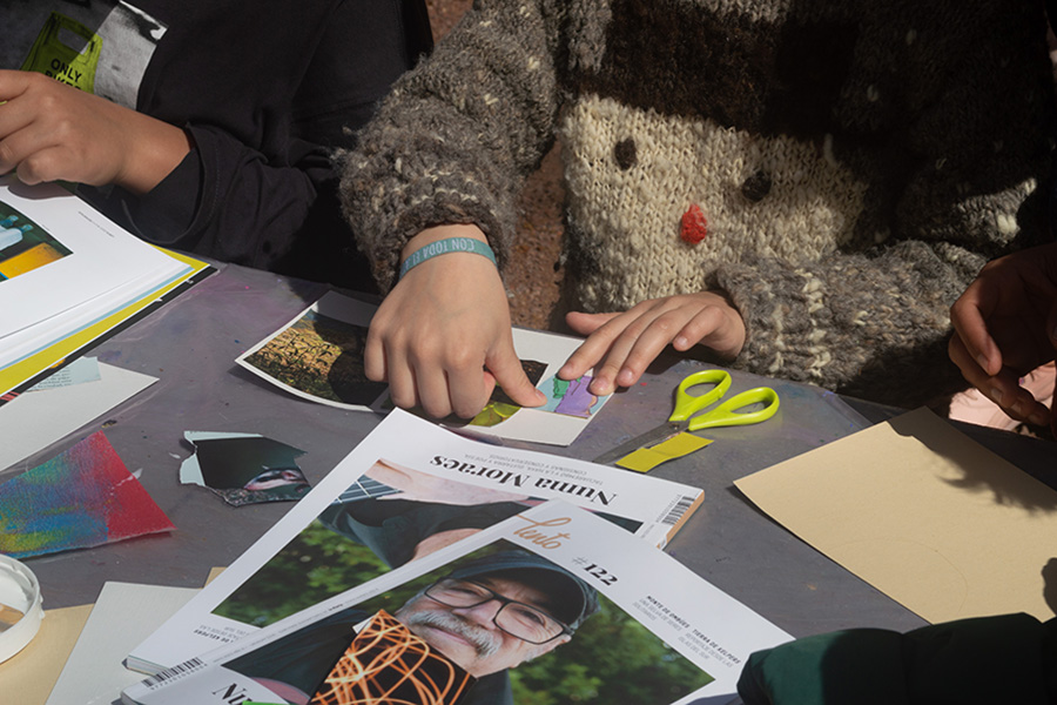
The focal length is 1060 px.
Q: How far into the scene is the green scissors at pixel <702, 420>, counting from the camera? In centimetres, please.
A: The depth is 57.4 centimetres.
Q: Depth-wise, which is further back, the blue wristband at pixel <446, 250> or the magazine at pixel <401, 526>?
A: Probably the blue wristband.
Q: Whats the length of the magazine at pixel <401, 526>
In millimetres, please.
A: Best guess, 276 millimetres.
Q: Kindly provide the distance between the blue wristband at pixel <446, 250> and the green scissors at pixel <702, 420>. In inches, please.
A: Around 7.2 inches.
